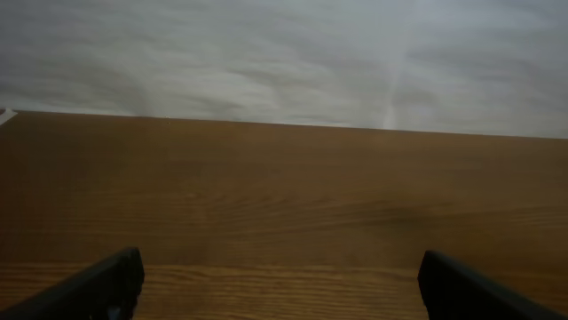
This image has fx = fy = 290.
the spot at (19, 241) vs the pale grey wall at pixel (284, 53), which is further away The pale grey wall at pixel (284, 53), it's more distant.
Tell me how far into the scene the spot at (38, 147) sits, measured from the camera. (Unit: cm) 48.4cm or so.
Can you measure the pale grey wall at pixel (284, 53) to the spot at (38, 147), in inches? Just about 18.1in.
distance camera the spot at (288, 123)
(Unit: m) 0.630m, roughly.
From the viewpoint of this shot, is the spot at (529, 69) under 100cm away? yes
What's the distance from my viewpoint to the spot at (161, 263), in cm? Around 29.9cm.
